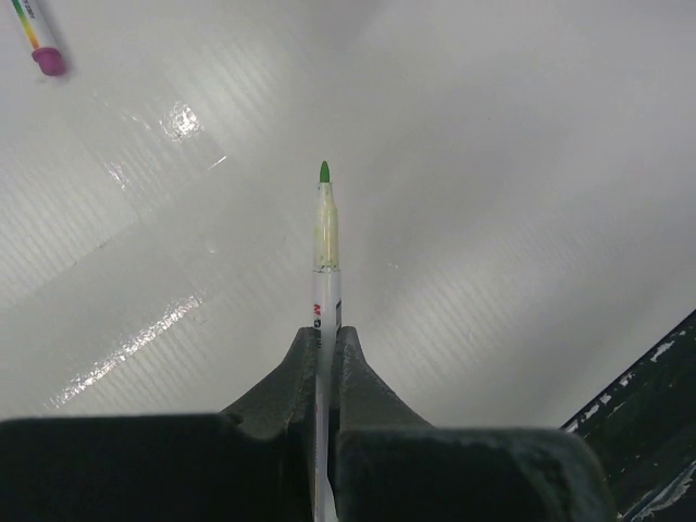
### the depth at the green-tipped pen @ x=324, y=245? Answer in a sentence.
The camera's distance to the green-tipped pen @ x=324, y=245 comes out to 0.136 metres.

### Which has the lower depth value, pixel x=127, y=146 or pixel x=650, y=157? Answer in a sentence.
From the camera's viewpoint, the closer of pixel x=127, y=146 and pixel x=650, y=157 is pixel x=127, y=146.

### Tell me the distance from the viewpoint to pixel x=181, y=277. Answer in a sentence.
From the lens, pixel x=181, y=277 is about 0.194 metres away.

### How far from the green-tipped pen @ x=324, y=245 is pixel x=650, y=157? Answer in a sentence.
A string stretched from pixel x=650, y=157 to the green-tipped pen @ x=324, y=245 would measure 0.204 metres.

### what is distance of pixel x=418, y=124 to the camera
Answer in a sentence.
The camera is separated from pixel x=418, y=124 by 0.210 metres.

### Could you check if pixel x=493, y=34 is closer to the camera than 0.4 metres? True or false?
true

